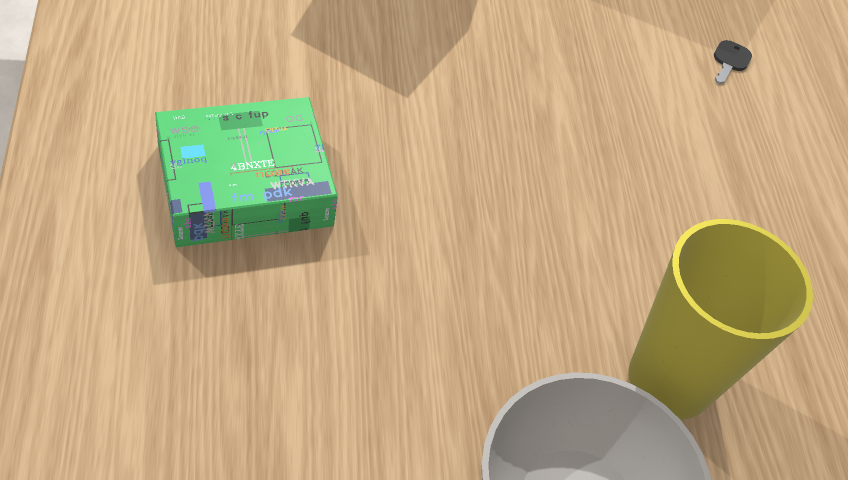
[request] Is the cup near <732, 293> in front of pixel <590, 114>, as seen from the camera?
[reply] yep
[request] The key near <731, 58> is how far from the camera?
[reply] 71.3 cm
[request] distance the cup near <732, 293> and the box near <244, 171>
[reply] 26.3 cm
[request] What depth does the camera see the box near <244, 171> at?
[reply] 55.9 cm
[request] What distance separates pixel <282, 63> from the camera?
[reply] 65.2 cm
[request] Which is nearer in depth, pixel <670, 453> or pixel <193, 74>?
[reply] pixel <670, 453>
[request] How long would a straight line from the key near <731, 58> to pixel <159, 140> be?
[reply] 39.1 cm
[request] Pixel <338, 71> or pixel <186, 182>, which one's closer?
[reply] pixel <186, 182>
